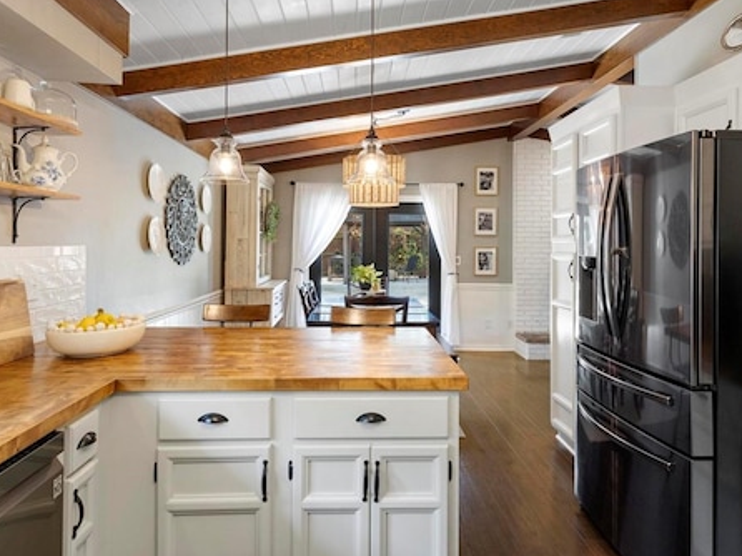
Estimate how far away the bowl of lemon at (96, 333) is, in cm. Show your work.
Edge pixels: (46, 339), (146, 325)
Actual size: about 39.7 cm
Apparent size = sqrt((146 - 46)^2 + (339 - 325)^2) = 101 px
Focal length: about 490 px
Distance from the camera = focal length * actual size / apparent size = 490 * 39.7 / 101 = 192.6 cm
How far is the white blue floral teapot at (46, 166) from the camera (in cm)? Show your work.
Edge pixels: (16, 162), (78, 162)
Actual size: about 25.7 cm
Apparent size = 78 - 16 = 62 px
Distance from the camera = focal length * actual size / apparent size = 490 * 25.7 / 62 = 203.1 cm
